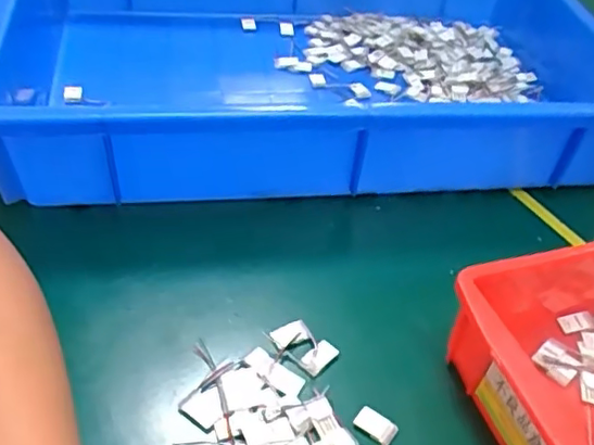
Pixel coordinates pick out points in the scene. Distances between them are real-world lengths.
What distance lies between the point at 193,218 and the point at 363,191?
0.111 meters

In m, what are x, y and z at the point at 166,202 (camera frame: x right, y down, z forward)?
(-0.080, -0.012, 0.406)

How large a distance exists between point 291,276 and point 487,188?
158mm

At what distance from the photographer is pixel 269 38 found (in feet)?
1.844

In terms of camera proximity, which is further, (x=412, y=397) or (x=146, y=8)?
(x=146, y=8)

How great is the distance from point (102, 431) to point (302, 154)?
0.187 meters

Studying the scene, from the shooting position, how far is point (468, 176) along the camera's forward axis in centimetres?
42.4

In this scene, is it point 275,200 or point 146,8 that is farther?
point 146,8

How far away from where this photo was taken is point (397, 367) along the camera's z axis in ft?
1.105

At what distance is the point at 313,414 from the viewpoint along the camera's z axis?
12.08 inches

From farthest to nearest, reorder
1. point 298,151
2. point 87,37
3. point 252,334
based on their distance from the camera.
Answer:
point 87,37, point 298,151, point 252,334

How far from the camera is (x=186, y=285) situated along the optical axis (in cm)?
36.8

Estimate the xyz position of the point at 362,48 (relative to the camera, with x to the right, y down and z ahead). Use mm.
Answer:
(56, -147, 550)

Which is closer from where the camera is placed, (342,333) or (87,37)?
(342,333)

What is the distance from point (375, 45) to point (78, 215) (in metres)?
0.289

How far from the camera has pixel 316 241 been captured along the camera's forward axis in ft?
1.313

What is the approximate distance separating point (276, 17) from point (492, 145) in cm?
25.1

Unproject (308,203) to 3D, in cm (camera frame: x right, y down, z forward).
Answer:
(0.8, -1.2, 42.5)

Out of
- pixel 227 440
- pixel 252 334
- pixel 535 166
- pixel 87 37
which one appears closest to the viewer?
pixel 227 440

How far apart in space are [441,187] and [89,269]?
229 millimetres

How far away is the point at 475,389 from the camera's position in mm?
314

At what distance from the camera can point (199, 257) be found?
385 millimetres

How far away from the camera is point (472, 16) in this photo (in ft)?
2.011
